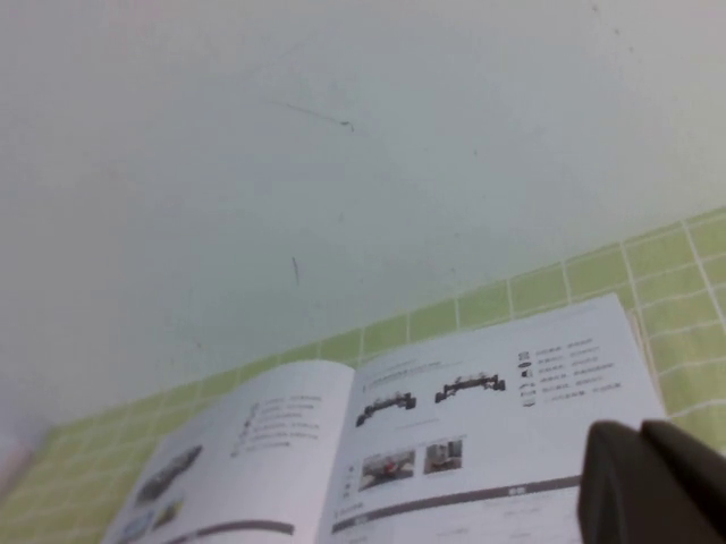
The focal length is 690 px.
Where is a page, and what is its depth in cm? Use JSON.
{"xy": [462, 442], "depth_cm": 45.5}
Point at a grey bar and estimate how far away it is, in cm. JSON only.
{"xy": [530, 487], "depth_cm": 39.6}
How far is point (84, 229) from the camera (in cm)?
68.5
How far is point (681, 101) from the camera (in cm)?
52.5
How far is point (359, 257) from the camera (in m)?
0.659
